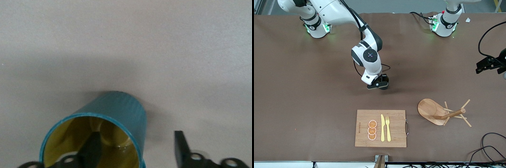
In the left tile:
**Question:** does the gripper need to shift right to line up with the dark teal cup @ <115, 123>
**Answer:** no

